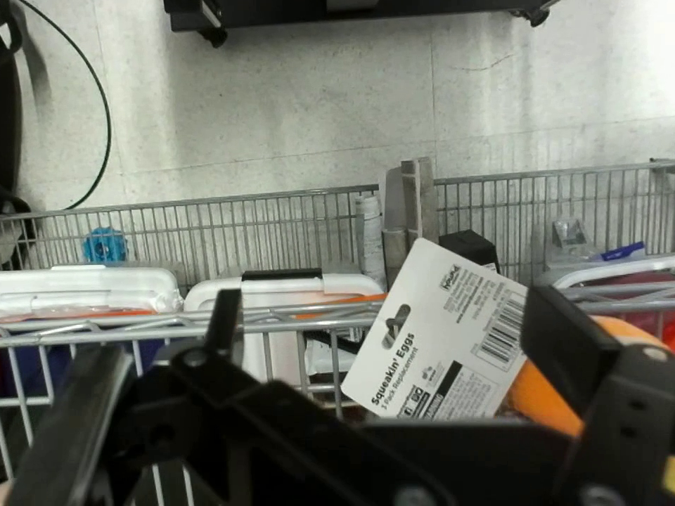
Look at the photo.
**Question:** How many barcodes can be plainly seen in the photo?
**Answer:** There is one barcode plainly visible.

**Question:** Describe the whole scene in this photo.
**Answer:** The view looks down past a black gripper at wire shelving or baskets holding white-lidded containers and assorted items. A white product card with printed text and a barcode is near the gripper, beside something orange. A pale floor with visible seams fills the area beyond the wire rack.

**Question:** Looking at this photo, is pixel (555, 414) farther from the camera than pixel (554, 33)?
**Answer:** No

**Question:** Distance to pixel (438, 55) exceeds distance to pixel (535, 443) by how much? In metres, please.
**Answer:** It's 0.850 m deeper.

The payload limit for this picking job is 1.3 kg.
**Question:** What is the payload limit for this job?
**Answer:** 1.3 kg

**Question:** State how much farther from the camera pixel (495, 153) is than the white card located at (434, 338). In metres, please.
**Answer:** Roughly 0.704 m.

